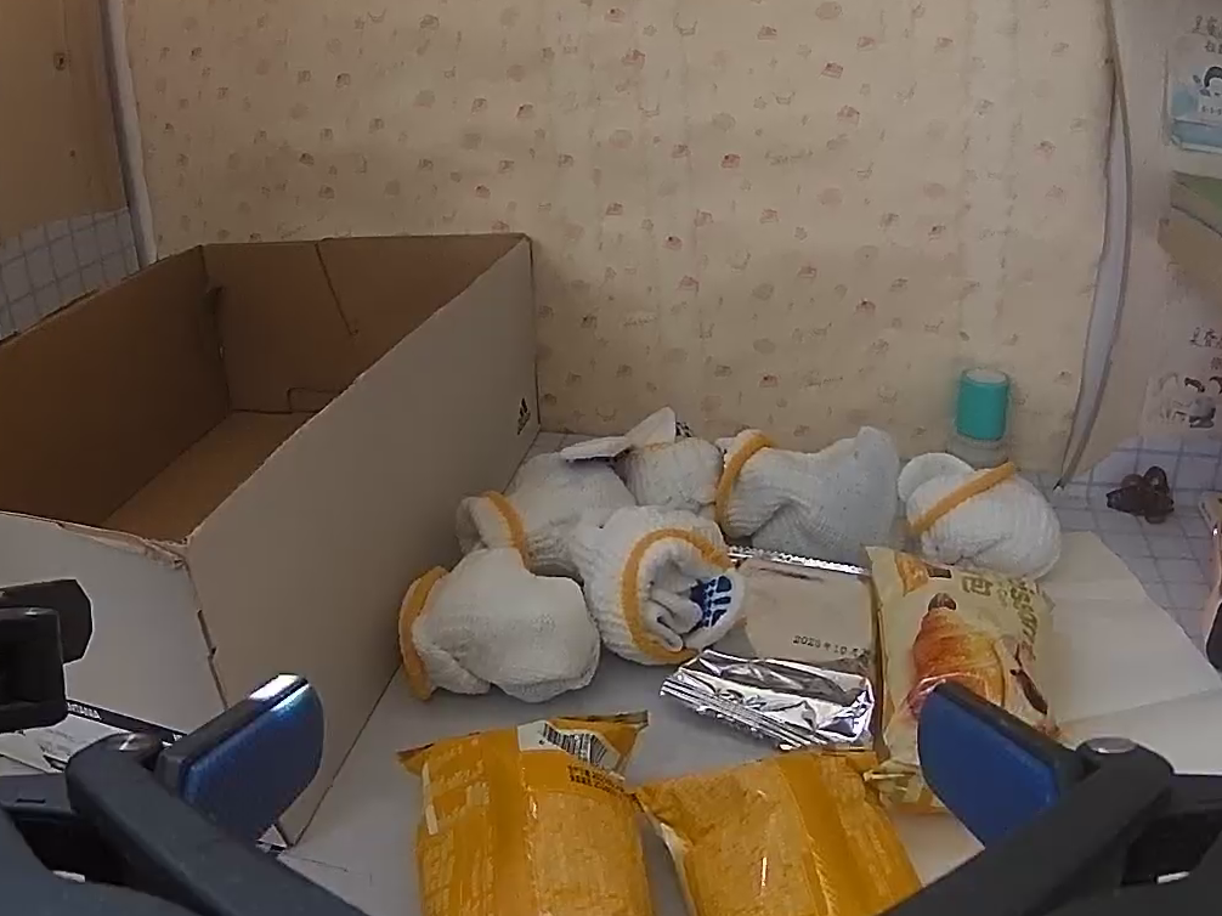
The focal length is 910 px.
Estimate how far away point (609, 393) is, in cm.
51.8
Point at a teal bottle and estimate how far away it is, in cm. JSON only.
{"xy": [984, 403], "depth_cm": 43.6}
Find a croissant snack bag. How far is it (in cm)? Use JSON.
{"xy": [960, 646], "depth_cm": 27.6}
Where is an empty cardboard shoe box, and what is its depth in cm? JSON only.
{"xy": [18, 555], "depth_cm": 22.7}
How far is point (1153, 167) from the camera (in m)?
0.359
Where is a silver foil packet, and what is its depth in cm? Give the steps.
Location: (771, 695)
Opposite edges: (762, 739), (773, 659)
Apparent size = sqrt((773 - 762)**2 + (739 - 659)**2) = 81 px
Real size ~ 2.8 cm
Depth = focal length * real size / apparent size = 910 * 2.8 / 81 = 31.5 cm
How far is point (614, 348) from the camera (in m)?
0.504
